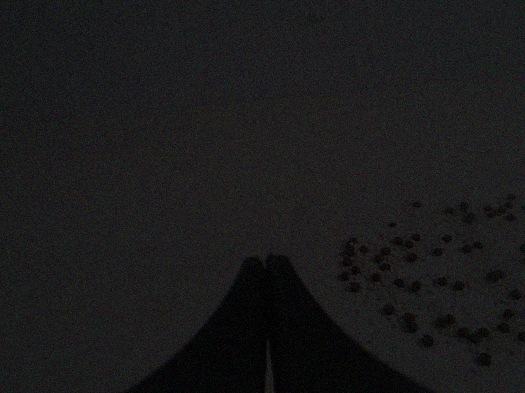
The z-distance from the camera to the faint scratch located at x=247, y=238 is 398 millimetres.
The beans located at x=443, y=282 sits 263 millimetres from the gripper's fingertips.
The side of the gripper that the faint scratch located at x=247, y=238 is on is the left.
